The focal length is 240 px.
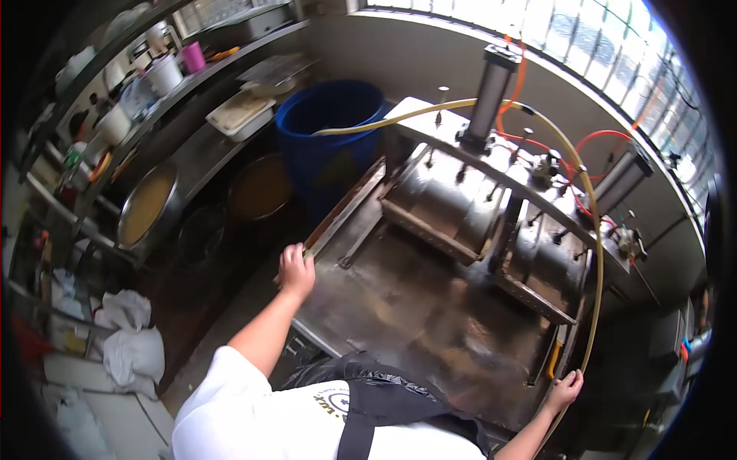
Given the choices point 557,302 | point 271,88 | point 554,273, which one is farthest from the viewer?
point 271,88

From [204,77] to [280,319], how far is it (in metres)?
0.958

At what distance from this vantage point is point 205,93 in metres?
1.240

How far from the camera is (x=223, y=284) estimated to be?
4.985ft

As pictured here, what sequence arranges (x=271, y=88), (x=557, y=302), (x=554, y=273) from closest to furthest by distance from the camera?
1. (x=557, y=302)
2. (x=554, y=273)
3. (x=271, y=88)

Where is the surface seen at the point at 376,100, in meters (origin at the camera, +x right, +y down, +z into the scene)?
(0.062, -0.610, 0.955)

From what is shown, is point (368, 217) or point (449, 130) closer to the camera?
point (449, 130)

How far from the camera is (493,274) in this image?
28.14 inches

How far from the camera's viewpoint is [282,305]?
49.3 cm

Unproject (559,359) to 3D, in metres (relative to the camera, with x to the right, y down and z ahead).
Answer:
(0.692, 0.442, 0.526)

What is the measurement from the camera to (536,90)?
886 mm

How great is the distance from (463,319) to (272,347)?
1.789 ft

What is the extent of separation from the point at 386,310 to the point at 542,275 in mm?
506

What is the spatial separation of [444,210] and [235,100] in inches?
49.35

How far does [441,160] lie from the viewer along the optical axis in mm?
799

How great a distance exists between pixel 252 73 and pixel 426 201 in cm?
122.0

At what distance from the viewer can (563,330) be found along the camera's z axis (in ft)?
1.907

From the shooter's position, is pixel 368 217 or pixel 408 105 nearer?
pixel 408 105

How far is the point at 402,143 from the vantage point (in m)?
0.874

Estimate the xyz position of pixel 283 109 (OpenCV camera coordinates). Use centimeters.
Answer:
(-37.7, -59.2, 96.1)

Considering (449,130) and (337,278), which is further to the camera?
(337,278)

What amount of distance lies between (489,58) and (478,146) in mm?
256

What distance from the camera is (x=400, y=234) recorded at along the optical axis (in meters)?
0.795
